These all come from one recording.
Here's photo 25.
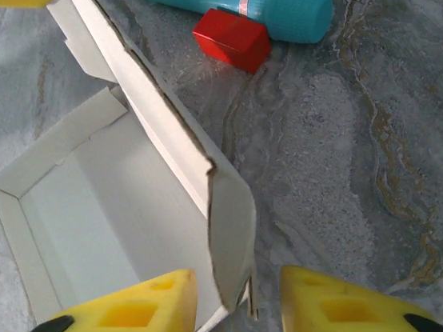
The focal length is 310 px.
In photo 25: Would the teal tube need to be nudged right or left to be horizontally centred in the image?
left
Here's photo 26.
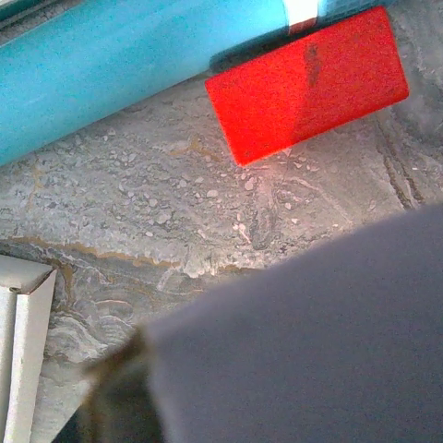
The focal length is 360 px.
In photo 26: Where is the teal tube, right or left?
left
